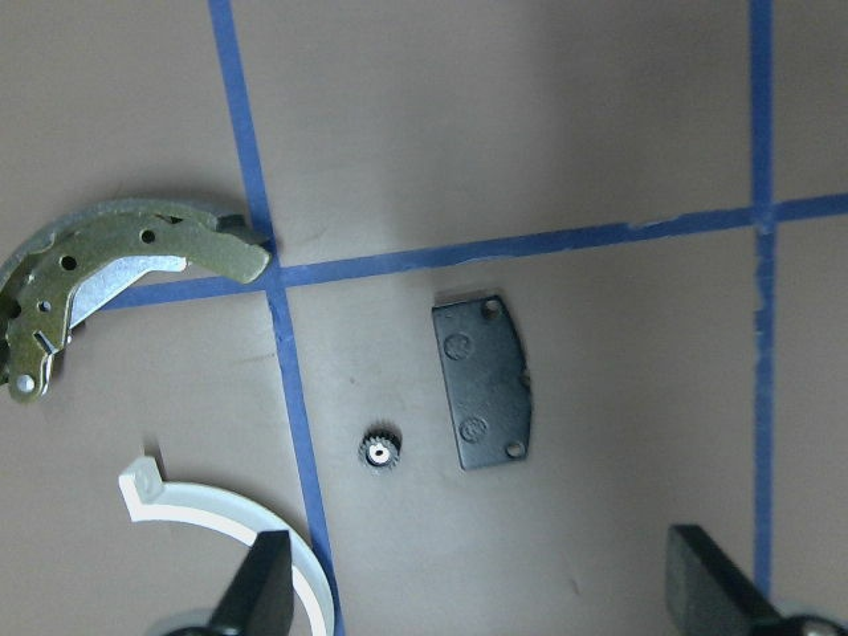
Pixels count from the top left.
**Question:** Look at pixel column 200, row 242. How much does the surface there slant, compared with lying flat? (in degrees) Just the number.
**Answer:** 12

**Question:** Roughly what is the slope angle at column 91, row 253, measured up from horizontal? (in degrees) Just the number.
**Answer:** 10

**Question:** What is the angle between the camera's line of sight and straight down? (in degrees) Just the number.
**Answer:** 14

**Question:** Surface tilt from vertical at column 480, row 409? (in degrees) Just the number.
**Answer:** 81

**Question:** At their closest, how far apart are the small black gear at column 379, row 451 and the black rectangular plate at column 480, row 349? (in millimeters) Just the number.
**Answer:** 34

